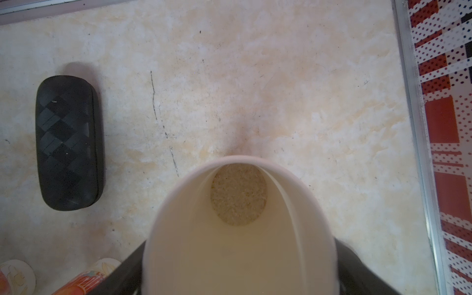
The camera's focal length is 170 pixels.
Operator: How far are the gripper fingertips from the black oblong case at x=67, y=143? (Unit: cm) Reply in plain English.
Robot: About 24.6 centimetres straight-line.
